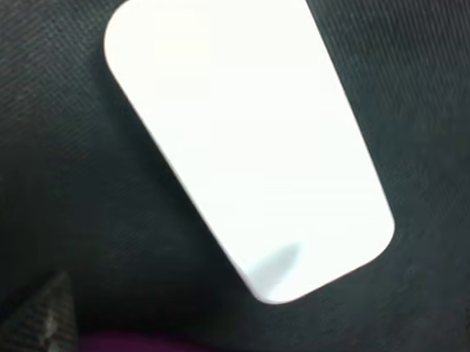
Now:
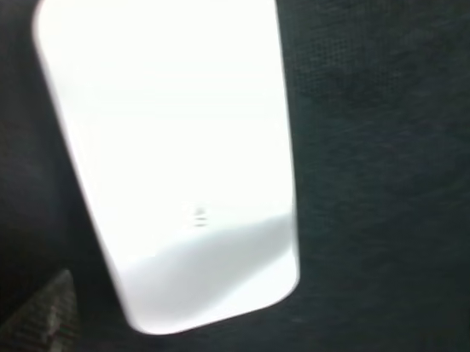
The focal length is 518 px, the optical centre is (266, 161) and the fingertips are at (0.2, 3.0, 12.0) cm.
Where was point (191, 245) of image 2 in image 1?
[294, 221]
